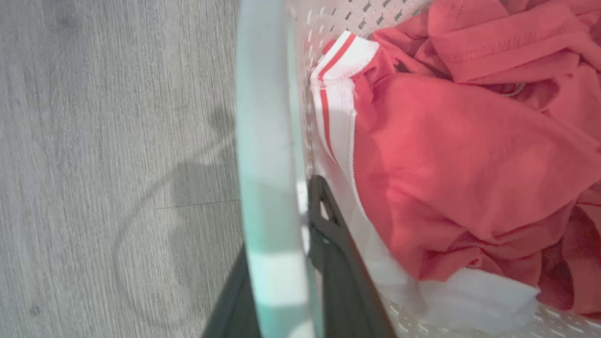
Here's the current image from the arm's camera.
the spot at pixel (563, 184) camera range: 13.8 cm
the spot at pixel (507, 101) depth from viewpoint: 14.0 cm
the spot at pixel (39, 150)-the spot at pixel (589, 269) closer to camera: The spot at pixel (589, 269)
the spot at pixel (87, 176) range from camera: 23.5 cm
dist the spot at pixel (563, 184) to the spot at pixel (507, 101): 5.0 cm
